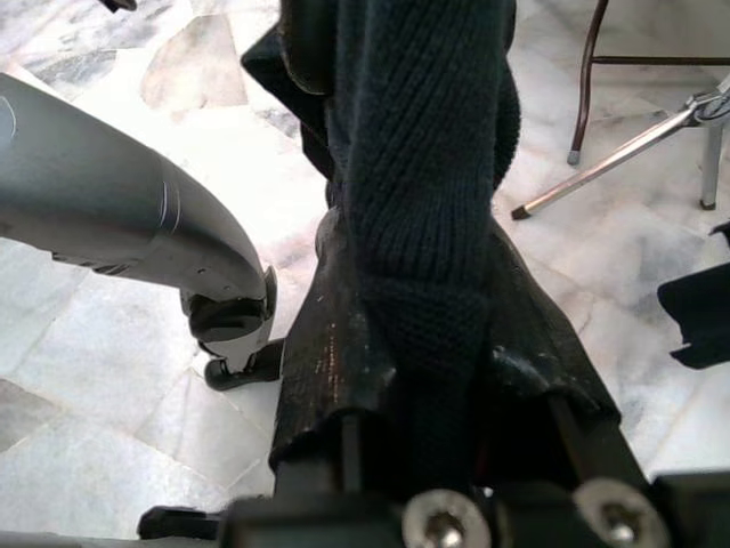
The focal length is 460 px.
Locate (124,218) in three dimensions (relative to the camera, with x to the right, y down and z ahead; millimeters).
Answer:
(-147, -29, 275)

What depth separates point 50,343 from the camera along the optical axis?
871 mm

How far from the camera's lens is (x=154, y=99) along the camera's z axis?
1.10 metres

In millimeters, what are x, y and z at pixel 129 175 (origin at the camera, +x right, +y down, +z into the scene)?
(-144, -55, 274)

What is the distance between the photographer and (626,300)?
0.91 meters

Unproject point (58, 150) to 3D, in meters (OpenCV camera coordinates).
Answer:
(-0.163, -0.061, 0.238)

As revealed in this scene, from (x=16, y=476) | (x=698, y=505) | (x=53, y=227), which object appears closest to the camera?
(x=698, y=505)

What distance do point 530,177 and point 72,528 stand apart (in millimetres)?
1102

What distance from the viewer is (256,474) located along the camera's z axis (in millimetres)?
774

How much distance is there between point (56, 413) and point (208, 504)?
33.1cm

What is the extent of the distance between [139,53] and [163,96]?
0.576 ft

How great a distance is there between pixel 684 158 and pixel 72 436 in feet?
4.64

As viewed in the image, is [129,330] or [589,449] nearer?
[589,449]

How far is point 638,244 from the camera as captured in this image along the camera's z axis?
96.3 centimetres

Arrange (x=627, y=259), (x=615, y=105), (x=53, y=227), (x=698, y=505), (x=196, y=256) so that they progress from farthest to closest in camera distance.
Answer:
1. (x=615, y=105)
2. (x=627, y=259)
3. (x=196, y=256)
4. (x=53, y=227)
5. (x=698, y=505)

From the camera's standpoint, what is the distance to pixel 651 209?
39.43 inches

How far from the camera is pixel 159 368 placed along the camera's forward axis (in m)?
0.83

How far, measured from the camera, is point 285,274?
0.91 m

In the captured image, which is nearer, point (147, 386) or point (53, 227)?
point (53, 227)

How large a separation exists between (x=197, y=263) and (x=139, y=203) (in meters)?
0.08

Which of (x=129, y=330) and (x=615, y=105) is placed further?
(x=615, y=105)

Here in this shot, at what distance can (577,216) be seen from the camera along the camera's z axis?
990 millimetres

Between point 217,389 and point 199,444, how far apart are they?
11.6 centimetres
